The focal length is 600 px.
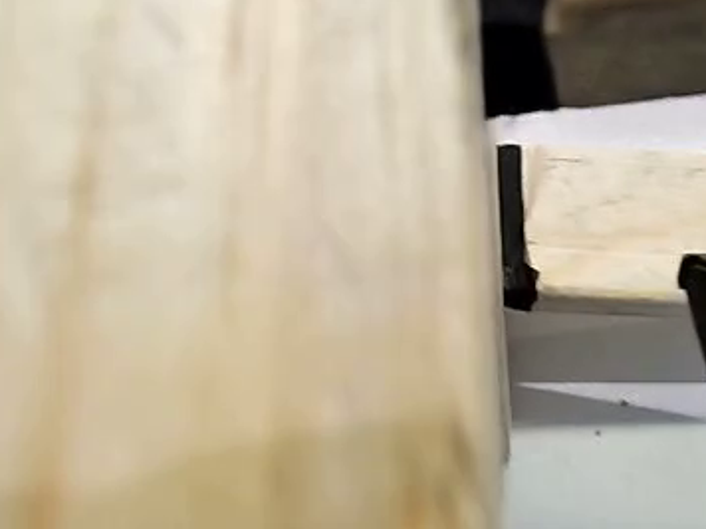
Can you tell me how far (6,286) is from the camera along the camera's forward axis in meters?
0.052

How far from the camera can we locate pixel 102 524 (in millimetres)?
45

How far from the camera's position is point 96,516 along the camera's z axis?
4.5 cm

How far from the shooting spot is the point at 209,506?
0.143ft

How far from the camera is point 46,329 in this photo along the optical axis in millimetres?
48

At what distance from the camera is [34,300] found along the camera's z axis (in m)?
0.049

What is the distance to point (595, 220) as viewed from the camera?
0.459 feet

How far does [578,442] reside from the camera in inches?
5.77
